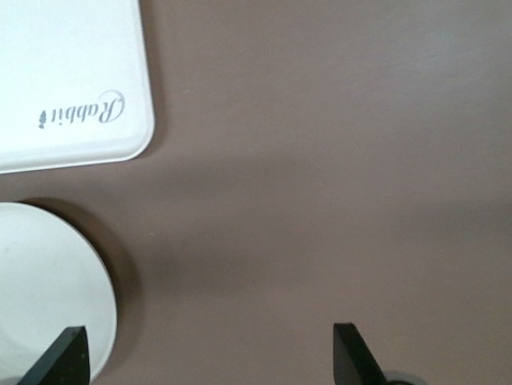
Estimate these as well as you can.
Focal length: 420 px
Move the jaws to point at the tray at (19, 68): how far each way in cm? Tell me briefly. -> About 19 cm left and 14 cm up.
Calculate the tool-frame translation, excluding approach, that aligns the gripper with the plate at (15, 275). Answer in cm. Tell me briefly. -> You'd move 21 cm left and 6 cm down.
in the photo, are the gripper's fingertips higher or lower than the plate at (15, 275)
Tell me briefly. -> In the photo, the gripper's fingertips appear lower than the plate at (15, 275).
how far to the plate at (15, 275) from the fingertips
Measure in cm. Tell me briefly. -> 33 cm.
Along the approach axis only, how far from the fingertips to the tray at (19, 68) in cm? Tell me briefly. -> Roughly 23 cm ahead of the tips.
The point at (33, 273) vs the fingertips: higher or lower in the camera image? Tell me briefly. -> The point at (33, 273) is higher in the camera image.
